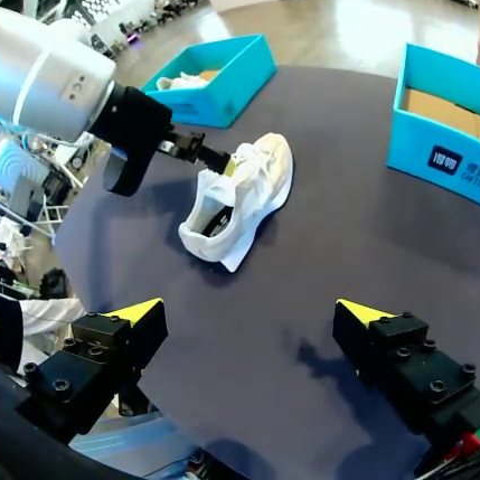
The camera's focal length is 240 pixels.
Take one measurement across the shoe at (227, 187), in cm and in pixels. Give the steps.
Real span ≈ 13.0 cm
Edge pixels: (203, 170), (265, 215)
Span in the image = √((265 − 203)² + (215 − 170)²) = 77 px
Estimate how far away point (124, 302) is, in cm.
47.4
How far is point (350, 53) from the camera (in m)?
1.834
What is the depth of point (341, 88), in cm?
52.6
